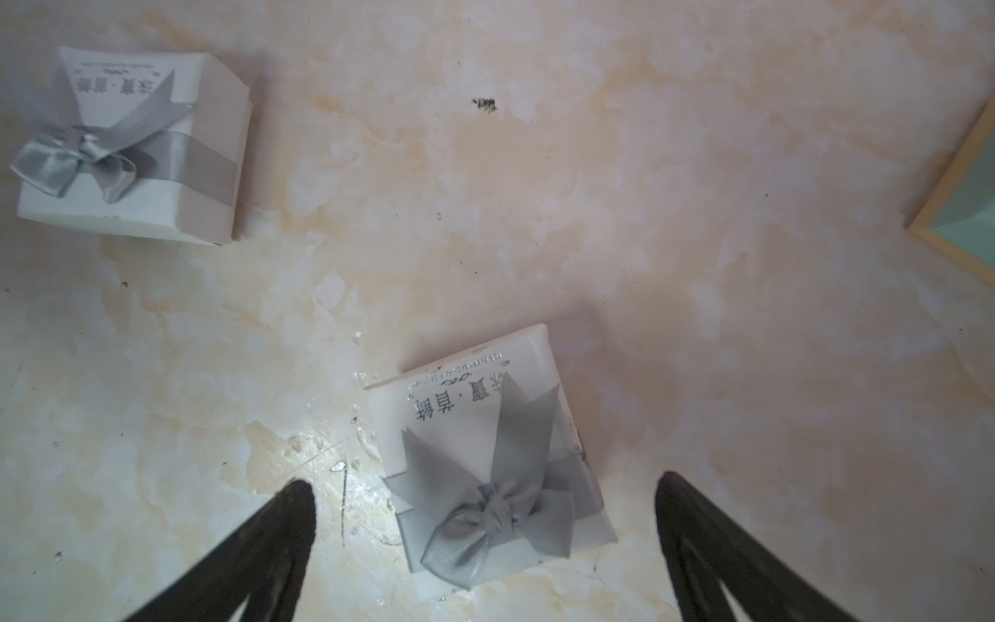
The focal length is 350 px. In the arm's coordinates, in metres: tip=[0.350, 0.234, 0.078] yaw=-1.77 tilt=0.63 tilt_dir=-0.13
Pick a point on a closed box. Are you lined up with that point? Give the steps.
Closed box: pixel (468, 425)
Going straight down, the gripper lands at: (491, 463)
Gap right in the image ≈ -0.008 m
Gap up in the image ≈ 0.012 m
Image right, in the arm's axes = (cos(yaw), sin(yaw)) = (cos(-1.77), sin(-1.77)) = (-0.198, -0.980)
Image up, in the arm's axes = (-sin(yaw), cos(yaw)) = (0.980, -0.198)
Move = gap right × image right + gap up × image up = -0.008 × (-0.198, -0.980) + 0.012 × (0.980, -0.198) = (0.013, 0.005) m
Goal = tip + move = (0.350, 0.234) + (0.013, 0.005) = (0.363, 0.239) m
Distance to move = √(0.013² + 0.005²) = 0.014 m
Lined up (within 0.02 m)? 0.014 < 0.02, so yes
